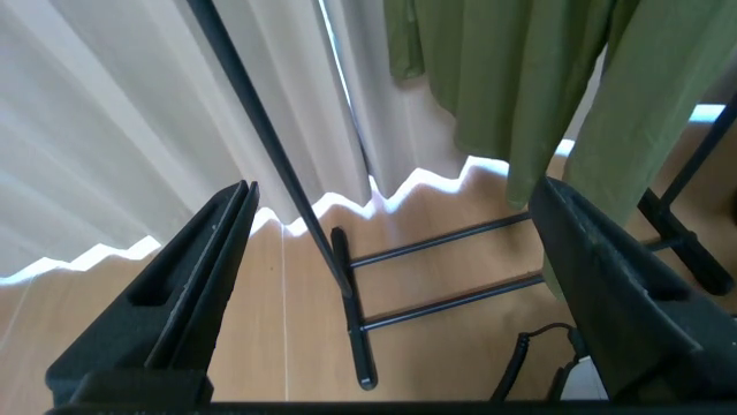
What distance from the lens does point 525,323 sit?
79.3 centimetres

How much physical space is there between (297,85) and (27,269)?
1.051m

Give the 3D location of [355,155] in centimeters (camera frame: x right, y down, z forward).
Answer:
(-1.8, -11.5, 89.1)

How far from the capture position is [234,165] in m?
0.929

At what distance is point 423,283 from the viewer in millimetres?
897

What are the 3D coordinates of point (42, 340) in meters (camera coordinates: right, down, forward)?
(-0.896, 0.387, 1.037)

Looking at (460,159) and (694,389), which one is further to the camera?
(460,159)

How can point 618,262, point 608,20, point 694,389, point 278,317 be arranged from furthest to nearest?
point 278,317 > point 608,20 > point 618,262 > point 694,389

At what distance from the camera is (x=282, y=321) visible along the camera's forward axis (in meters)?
0.924

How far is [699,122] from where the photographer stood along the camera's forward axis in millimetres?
995

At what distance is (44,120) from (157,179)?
250 millimetres

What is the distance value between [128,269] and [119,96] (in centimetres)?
62.7

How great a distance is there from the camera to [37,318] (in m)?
1.079

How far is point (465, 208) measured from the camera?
988mm

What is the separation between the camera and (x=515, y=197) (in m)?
0.523

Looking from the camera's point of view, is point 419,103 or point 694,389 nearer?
point 694,389

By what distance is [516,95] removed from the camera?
0.464 m

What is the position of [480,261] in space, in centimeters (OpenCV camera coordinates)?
(28.3, 13.8, 89.5)

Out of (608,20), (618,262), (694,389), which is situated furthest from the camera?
(608,20)

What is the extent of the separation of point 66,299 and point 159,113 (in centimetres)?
75.0

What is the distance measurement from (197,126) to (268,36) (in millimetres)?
257

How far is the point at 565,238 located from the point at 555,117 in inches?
12.49

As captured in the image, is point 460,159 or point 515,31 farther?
point 460,159
